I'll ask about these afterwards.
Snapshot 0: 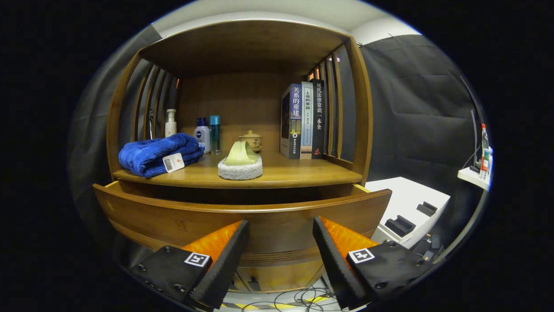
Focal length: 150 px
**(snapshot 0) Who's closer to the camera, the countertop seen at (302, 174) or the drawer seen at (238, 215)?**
the drawer

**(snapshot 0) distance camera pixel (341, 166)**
12.5 inches

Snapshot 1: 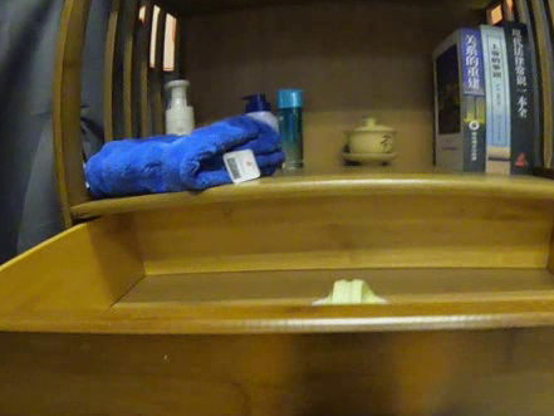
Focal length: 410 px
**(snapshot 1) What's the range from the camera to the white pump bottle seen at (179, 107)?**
25.0 inches

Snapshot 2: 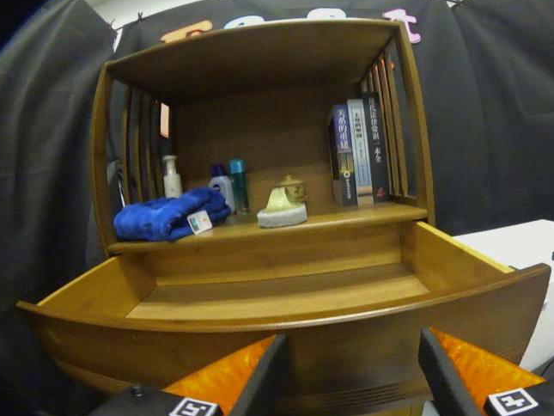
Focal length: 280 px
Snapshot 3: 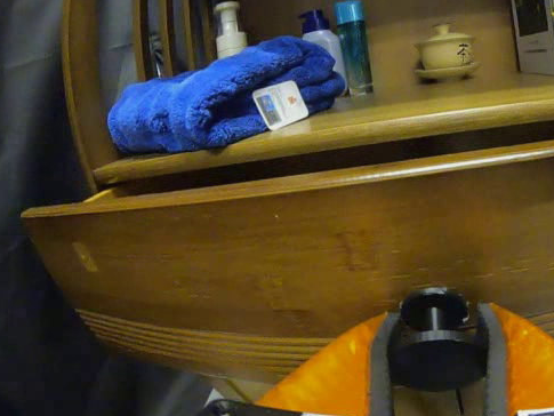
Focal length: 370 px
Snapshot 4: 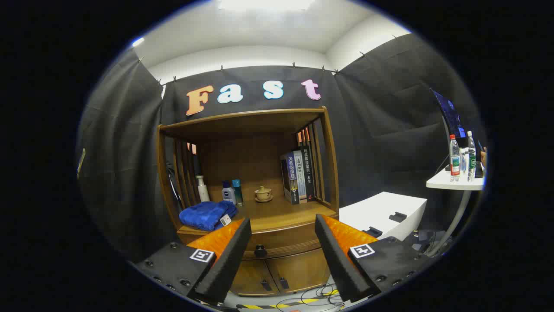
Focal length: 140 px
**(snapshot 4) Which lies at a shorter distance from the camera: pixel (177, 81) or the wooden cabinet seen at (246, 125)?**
the wooden cabinet seen at (246, 125)

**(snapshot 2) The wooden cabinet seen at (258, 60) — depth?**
21.1 inches

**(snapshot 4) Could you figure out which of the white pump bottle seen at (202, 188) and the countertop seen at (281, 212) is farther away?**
the white pump bottle

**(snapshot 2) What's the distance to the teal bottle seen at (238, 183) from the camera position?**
27.3 inches

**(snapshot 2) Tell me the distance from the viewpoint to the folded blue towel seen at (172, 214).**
16.3 inches

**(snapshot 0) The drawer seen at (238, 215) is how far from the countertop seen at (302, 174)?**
6.2 inches

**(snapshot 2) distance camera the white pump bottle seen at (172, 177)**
26.9 inches

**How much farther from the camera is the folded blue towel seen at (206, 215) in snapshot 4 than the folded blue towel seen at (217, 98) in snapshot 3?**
5.5 inches

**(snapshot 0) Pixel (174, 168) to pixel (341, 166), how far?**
14.4 inches

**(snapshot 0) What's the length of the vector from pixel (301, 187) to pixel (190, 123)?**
21.0 inches

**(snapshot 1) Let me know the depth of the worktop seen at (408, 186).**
13.6 inches

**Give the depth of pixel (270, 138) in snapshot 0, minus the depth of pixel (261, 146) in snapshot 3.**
13.3 inches

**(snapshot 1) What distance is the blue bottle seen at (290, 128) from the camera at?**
25.2 inches

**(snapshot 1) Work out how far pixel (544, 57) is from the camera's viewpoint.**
17.4 inches

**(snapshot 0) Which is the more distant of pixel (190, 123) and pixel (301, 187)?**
pixel (190, 123)

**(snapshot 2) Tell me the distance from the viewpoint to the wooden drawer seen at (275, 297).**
17.0 inches

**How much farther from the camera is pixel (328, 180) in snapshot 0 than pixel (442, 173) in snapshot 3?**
4.4 inches

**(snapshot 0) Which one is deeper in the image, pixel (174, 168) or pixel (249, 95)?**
pixel (249, 95)

